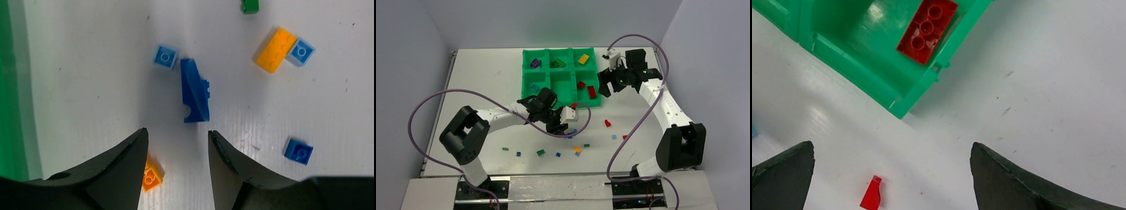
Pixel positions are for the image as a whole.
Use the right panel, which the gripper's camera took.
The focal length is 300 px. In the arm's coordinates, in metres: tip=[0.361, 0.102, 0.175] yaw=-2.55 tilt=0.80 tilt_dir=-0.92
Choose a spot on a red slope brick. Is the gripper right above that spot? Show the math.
Red slope brick: pixel (872, 194)
Spot straight below the gripper: (908, 118)
Error right in the image ≈ -0.037 m
Error up in the image ≈ -0.077 m
Image right, in the arm's axes = (cos(yaw), sin(yaw)) = (cos(-2.55), sin(-2.55)) = (-0.830, -0.558)
Image up, in the arm's axes = (-sin(yaw), cos(yaw)) = (0.558, -0.830)
Move = error right × image right + error up × image up = -0.037 × (-0.830, -0.558) + (-0.077) × (0.558, -0.830) = (-0.012, 0.085) m
Target = tip + move = (0.361, 0.102) + (-0.012, 0.085) = (0.349, 0.187) m
Length of the move = √((-0.012)² + 0.085²) = 0.086 m
Lined up (within 0.02 m)? 0.086 ≥ 0.02, so no
